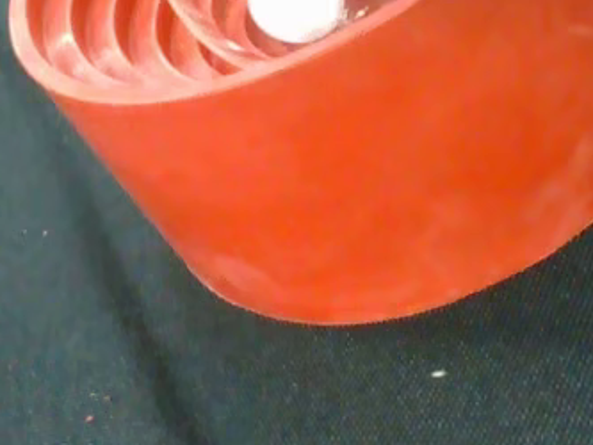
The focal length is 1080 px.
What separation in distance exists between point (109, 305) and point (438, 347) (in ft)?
0.205

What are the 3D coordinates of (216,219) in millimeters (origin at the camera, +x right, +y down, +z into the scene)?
(-11, 0, 150)

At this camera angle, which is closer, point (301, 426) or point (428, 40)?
point (428, 40)

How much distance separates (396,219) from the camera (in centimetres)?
14.4

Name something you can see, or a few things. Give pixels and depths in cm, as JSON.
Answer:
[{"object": "stand", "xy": [422, 146], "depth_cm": 13.6}]

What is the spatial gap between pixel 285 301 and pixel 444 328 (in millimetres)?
24

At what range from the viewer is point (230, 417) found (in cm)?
16.0

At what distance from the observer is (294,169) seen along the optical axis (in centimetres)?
13.7

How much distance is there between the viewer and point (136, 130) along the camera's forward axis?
14.0cm

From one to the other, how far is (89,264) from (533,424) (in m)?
0.090

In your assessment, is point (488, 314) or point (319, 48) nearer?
point (319, 48)

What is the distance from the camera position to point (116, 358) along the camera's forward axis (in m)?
0.178

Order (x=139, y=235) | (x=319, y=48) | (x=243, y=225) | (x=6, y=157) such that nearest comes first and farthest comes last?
(x=319, y=48) < (x=243, y=225) < (x=139, y=235) < (x=6, y=157)

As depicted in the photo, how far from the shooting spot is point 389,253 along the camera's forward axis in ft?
0.488

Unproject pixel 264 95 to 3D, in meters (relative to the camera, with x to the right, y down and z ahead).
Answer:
(-0.004, -0.015, 0.127)

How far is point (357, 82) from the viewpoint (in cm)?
12.7

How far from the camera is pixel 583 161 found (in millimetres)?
149

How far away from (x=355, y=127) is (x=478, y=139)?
1.7 cm
